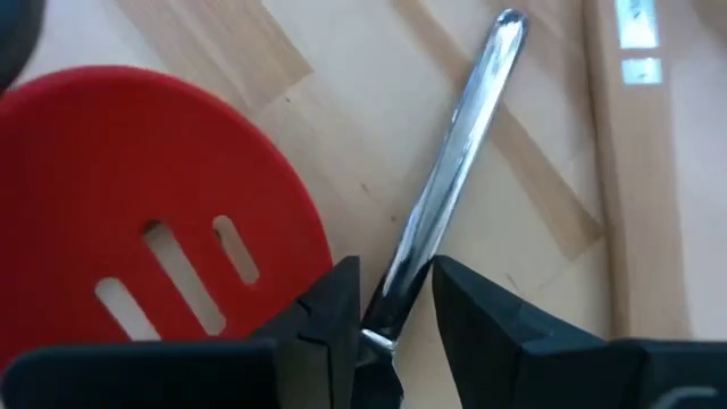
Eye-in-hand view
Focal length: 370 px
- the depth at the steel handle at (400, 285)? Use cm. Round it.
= 11
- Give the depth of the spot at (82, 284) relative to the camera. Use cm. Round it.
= 8
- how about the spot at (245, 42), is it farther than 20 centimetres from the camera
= No
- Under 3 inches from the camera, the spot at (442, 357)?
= No
